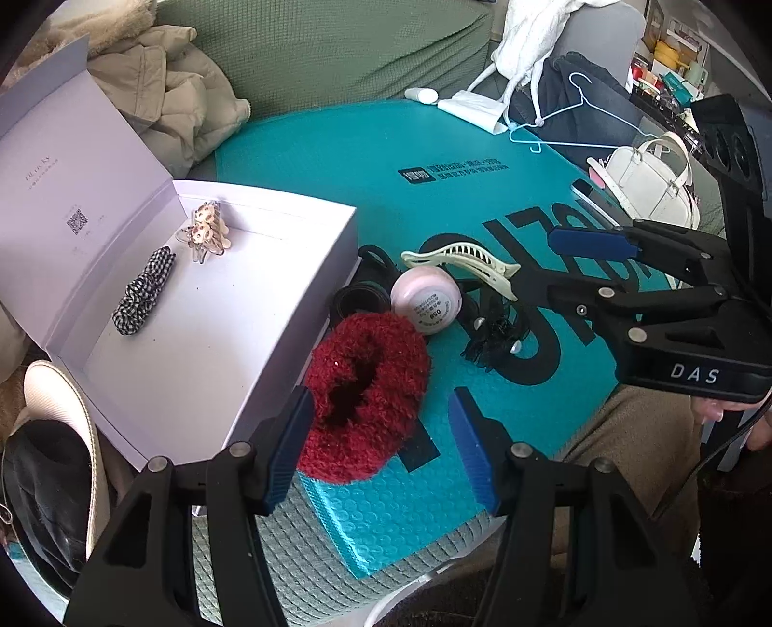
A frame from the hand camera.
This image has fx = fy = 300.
To pick up the red scrunchie located at x=368, y=373, how wide is it across? [centimeters] Number only.

6.2

Of the white box located at x=215, y=360 and the red scrunchie located at x=368, y=373, which lies nearer to the camera?

red scrunchie

The phone located at x=591, y=199 is how far from the camera? [centimeters] Number only.

38.5

